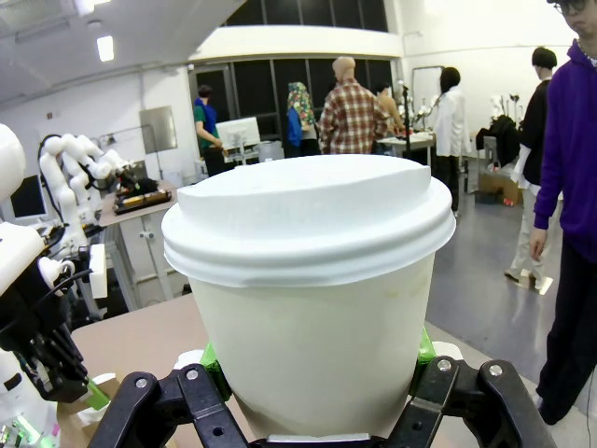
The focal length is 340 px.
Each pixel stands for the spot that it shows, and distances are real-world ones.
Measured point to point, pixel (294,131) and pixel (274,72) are 2.28m apart.
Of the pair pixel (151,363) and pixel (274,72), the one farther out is pixel (274,72).
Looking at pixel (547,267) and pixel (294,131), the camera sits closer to pixel (547,267).
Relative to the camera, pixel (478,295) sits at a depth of 2.26m.
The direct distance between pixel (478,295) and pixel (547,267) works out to 0.87m.
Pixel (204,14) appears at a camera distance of 3.22m.
